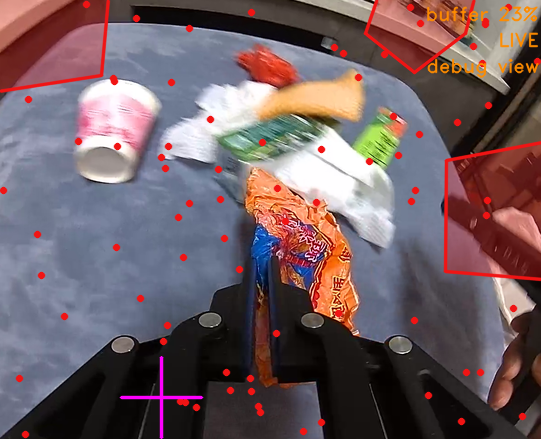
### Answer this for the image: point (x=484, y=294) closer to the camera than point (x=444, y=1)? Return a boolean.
true

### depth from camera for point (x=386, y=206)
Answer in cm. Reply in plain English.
From where the picture was taken, point (x=386, y=206) is about 26.1 cm away.

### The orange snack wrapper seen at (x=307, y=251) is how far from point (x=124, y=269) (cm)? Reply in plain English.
The vector from point (x=124, y=269) to the orange snack wrapper seen at (x=307, y=251) has a length of 13.8 cm.

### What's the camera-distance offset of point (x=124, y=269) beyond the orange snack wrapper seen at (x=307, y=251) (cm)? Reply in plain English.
Compared with the orange snack wrapper seen at (x=307, y=251), point (x=124, y=269) is farther from the lens by 4.1 cm.

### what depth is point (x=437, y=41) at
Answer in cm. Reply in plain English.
The scene depth at point (x=437, y=41) is 58.4 cm.

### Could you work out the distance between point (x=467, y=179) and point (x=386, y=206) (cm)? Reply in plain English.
Point (x=467, y=179) and point (x=386, y=206) are 93.6 cm apart.

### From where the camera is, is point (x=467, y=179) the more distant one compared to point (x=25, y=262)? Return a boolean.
true

